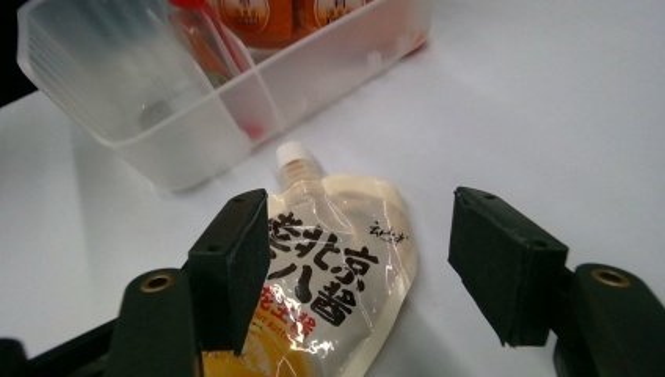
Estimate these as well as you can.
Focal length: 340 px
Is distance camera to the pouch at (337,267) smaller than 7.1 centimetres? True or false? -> false
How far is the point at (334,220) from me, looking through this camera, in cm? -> roughly 15.9 centimetres
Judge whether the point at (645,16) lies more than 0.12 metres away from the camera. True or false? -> true
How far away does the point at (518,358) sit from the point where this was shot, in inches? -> roughly 4.5 inches
